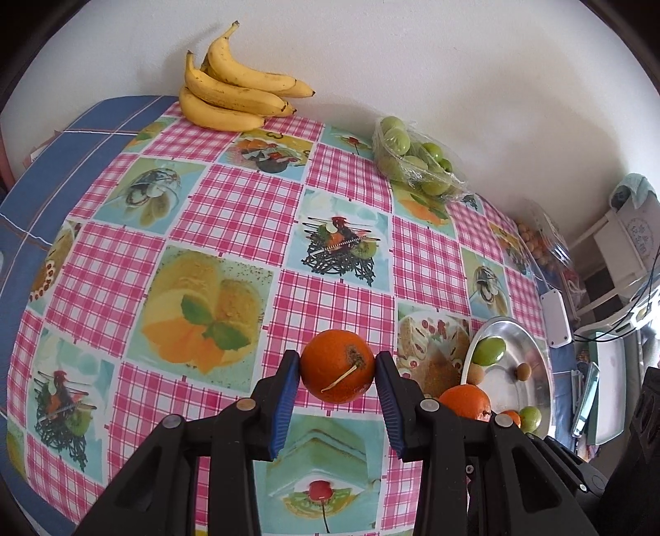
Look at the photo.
farther object (the surface at (370, 88) | the surface at (274, 203)): surface at (370, 88)
distance between the surface at (492, 405) and the surface at (370, 88) (centimeters): 52.9
depth diff the surface at (309, 365) - the surface at (164, 447) (centimeters): 5.7
direct distance the surface at (274, 203)–the surface at (189, 266) (centimeters): 12.1
